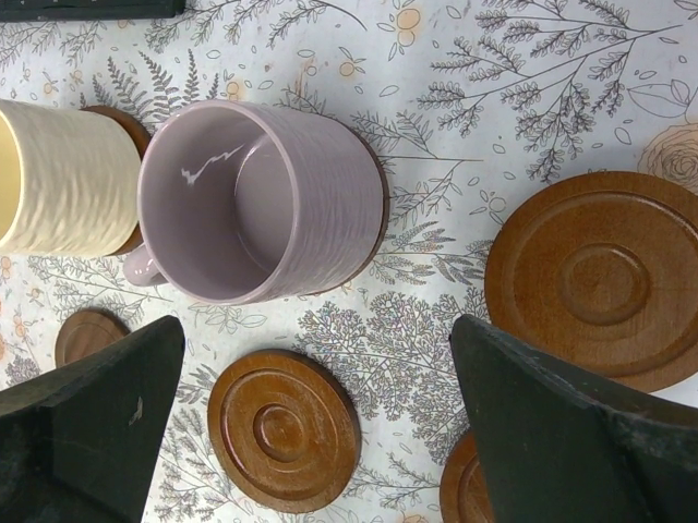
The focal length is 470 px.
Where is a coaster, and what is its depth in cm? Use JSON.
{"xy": [285, 427], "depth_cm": 31.3}
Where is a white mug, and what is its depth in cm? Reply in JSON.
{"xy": [34, 166], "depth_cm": 25.5}
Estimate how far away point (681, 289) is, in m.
0.21
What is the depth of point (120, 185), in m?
0.30
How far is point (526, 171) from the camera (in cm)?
24.4
